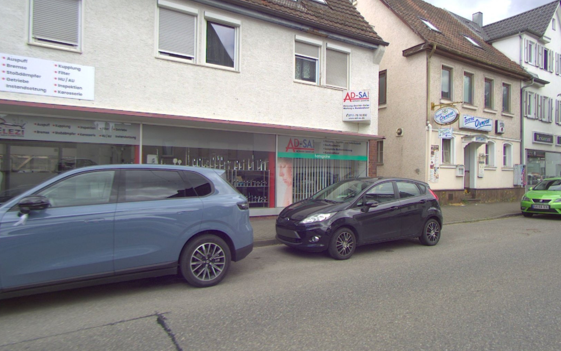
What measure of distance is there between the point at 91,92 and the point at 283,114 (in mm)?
5214

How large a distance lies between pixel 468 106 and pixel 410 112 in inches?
136

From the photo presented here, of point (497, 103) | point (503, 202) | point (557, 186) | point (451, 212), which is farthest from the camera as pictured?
point (497, 103)

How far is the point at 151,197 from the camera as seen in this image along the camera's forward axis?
440 cm

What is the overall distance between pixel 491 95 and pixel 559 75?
806 centimetres

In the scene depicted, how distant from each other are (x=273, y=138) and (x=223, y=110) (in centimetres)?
181

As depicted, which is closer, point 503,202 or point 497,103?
point 503,202

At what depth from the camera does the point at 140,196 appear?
427 cm

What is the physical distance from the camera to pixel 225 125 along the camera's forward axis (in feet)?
31.1

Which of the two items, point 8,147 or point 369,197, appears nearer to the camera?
point 369,197

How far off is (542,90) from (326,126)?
16478 mm

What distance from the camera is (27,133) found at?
7091 mm

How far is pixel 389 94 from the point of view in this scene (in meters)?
15.5

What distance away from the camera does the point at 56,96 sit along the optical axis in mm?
7299

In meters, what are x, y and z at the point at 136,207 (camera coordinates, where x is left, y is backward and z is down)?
(1.78, -4.15, 0.37)

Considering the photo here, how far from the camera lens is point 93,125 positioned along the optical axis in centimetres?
774

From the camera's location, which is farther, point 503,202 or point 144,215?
point 503,202

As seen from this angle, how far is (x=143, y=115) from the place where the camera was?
315 inches

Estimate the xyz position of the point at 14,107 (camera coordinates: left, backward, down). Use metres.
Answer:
(5.59, -6.97, -1.36)

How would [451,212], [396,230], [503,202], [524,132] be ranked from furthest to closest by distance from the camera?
[524,132] > [503,202] > [451,212] > [396,230]

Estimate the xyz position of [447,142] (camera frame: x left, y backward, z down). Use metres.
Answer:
(-7.40, -15.18, -1.42)

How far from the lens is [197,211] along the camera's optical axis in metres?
4.57

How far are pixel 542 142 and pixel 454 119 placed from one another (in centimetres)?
882
